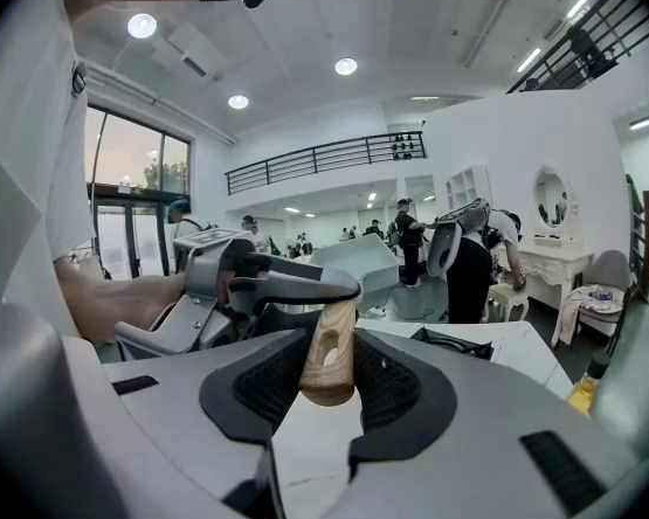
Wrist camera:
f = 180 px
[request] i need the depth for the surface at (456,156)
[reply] 243 centimetres.
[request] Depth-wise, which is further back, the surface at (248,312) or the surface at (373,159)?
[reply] The surface at (373,159).
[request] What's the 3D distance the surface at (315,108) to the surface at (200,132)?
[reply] 352 centimetres.
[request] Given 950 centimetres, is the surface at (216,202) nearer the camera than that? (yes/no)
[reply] Yes.
